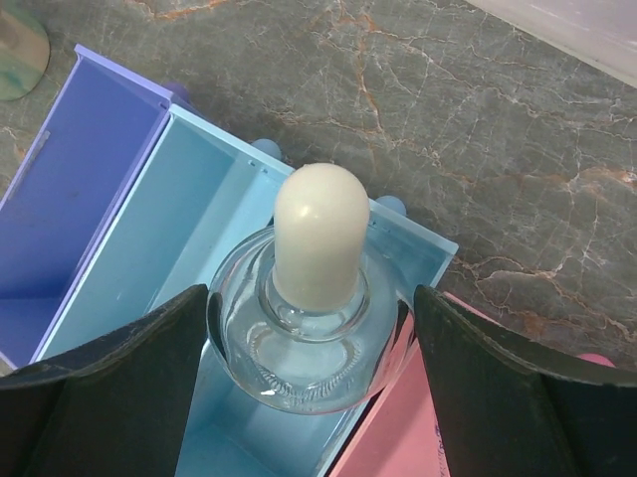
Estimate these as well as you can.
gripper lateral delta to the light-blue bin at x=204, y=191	69 mm left
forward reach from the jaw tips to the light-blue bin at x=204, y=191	103 mm
